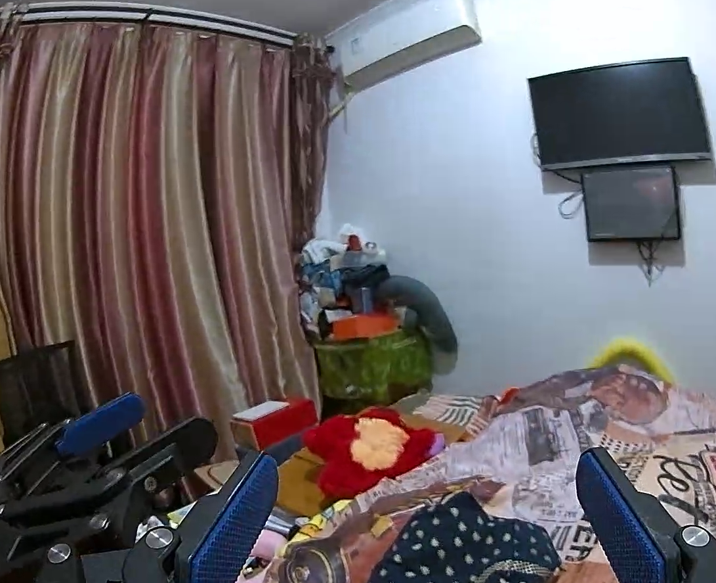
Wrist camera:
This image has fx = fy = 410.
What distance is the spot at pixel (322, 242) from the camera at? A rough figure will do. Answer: 2.3 meters
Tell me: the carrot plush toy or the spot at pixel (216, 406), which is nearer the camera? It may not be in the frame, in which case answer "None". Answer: None
